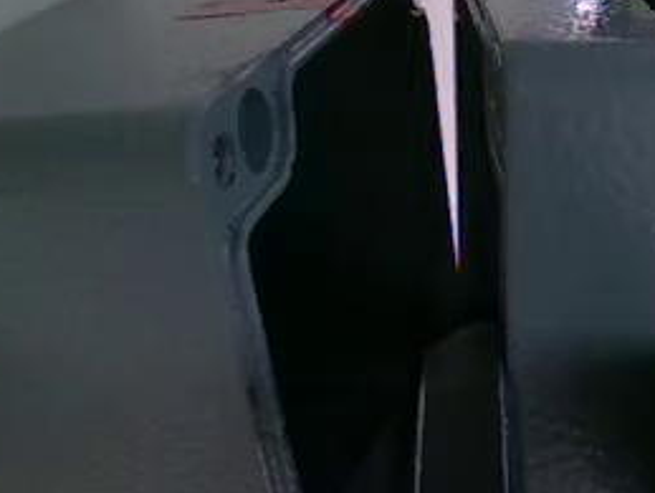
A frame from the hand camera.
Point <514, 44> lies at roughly 7.8 centimeters from the camera.
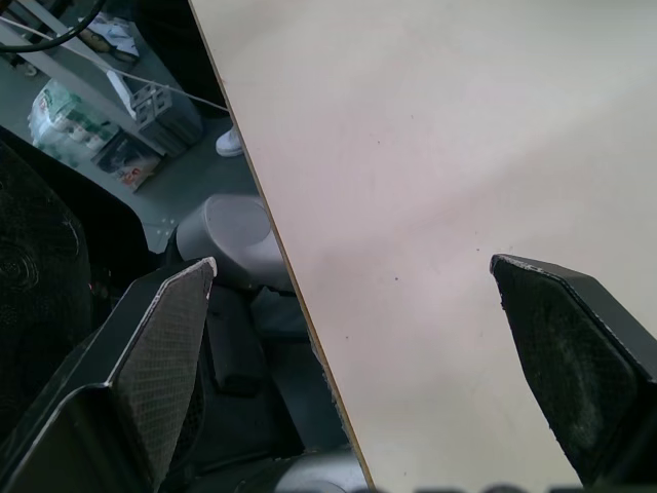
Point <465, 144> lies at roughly 15.5 centimeters from the camera.
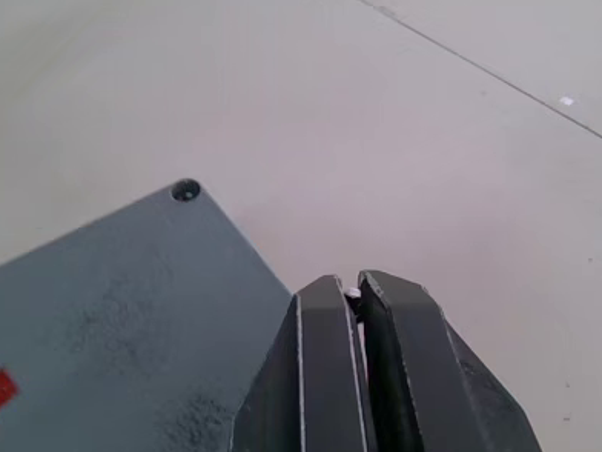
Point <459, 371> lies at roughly 6.8 centimeters from the camera.
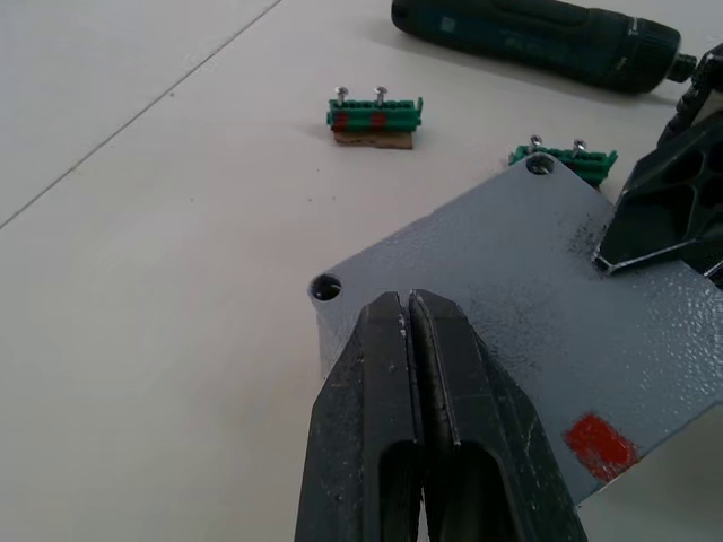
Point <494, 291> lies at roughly 10.5 centimeters from the camera.
